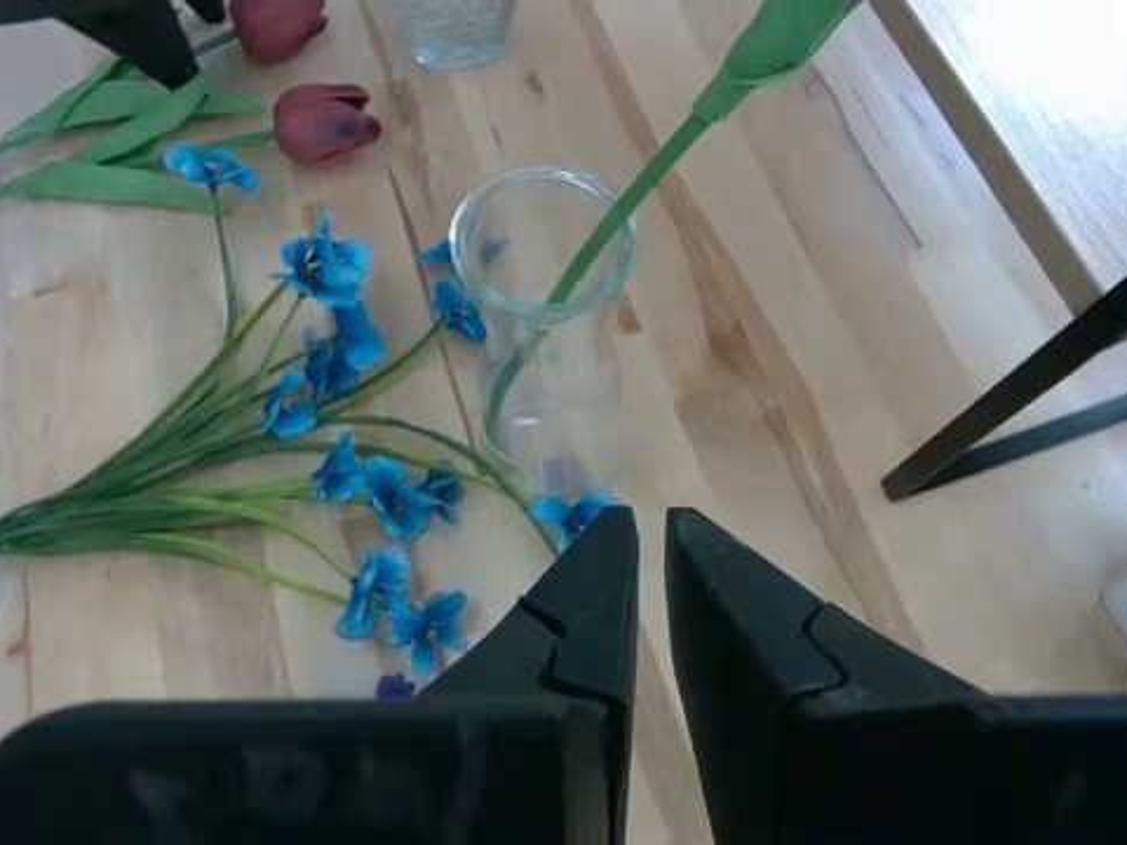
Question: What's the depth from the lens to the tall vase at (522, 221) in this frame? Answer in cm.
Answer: 20.5 centimeters

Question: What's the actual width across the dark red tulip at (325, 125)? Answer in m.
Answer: 0.041 meters

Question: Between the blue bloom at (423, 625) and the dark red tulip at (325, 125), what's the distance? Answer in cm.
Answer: 22.7 centimeters

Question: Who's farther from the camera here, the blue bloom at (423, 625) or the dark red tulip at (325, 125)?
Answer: the dark red tulip

